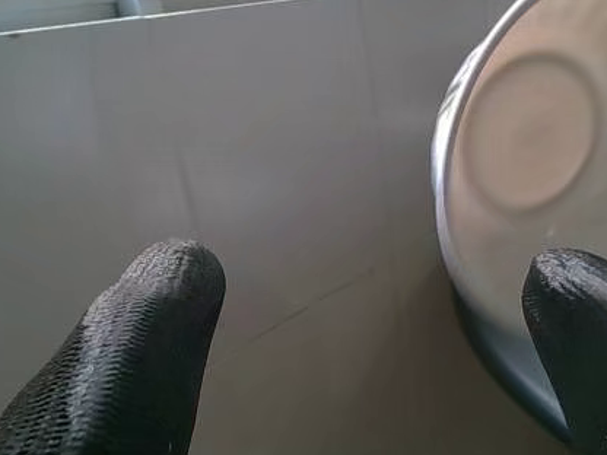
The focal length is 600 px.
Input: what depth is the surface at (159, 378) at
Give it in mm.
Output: roughly 73 millimeters
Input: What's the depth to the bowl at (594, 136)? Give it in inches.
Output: roughly 10.5 inches
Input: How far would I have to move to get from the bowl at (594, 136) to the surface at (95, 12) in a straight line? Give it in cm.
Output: roughly 33.3 centimeters
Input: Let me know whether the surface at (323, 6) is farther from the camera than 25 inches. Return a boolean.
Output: false
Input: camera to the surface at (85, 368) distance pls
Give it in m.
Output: roughly 0.067 meters
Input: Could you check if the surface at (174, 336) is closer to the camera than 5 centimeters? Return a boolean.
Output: false
